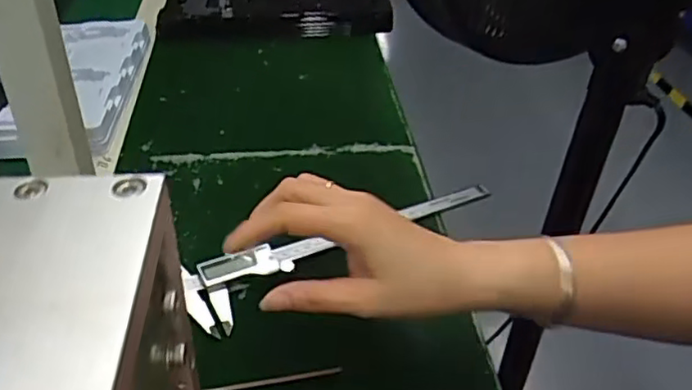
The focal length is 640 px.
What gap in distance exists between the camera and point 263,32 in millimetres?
842

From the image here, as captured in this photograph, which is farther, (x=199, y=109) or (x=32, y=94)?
(x=199, y=109)

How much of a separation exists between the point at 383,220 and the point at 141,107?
1.366 ft

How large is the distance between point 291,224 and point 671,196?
6.696ft

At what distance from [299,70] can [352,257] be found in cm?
46.1

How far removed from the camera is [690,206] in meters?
2.119

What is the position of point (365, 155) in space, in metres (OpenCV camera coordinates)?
(0.017, -0.040, 0.646)

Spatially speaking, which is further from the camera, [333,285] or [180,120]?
[180,120]

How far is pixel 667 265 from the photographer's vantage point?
417 mm

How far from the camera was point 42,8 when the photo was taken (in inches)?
16.34

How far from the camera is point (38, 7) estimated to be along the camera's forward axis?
1.339 ft

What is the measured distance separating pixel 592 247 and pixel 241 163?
321 millimetres

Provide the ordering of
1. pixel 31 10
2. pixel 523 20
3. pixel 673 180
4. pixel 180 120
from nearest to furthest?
pixel 31 10
pixel 523 20
pixel 180 120
pixel 673 180

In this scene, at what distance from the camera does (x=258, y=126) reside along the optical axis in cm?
67.9

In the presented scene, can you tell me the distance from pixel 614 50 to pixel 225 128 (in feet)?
1.226

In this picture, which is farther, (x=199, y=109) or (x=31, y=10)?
(x=199, y=109)

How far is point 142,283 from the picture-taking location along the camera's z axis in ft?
0.502

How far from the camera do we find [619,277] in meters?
0.415

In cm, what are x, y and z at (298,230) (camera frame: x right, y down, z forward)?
(-2.8, 2.0, 36.5)

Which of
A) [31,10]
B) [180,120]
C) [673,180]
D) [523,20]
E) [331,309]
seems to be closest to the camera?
[331,309]

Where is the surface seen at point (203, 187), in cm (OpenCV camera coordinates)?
(-13.4, -0.7, 58.1)

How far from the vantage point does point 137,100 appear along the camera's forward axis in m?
0.699

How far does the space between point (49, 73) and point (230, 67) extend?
339 millimetres
